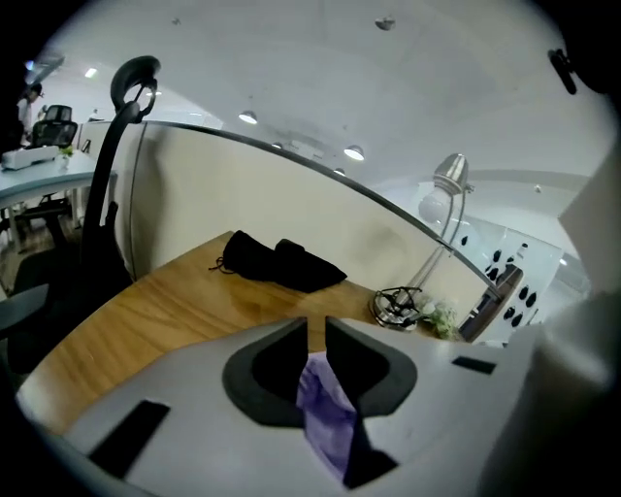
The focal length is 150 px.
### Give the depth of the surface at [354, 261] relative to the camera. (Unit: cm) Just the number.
43.8

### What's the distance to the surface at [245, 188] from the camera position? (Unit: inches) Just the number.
14.9

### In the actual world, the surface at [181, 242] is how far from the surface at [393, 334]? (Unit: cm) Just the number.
63.9

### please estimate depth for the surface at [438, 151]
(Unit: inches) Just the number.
67.6

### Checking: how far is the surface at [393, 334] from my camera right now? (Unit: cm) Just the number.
6.8

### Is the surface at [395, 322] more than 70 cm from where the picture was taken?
No

